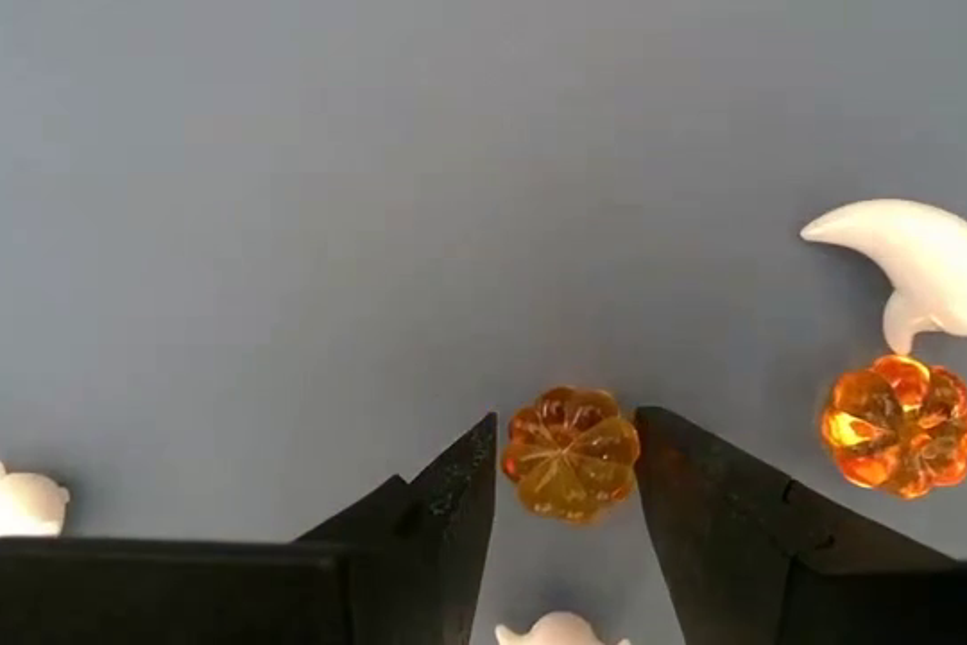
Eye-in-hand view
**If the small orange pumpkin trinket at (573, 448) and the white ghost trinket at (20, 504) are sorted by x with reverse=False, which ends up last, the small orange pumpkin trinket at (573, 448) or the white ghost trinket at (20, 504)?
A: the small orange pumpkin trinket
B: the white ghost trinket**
A: the small orange pumpkin trinket

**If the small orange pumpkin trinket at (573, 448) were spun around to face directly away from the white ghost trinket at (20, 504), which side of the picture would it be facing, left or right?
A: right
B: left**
A: right

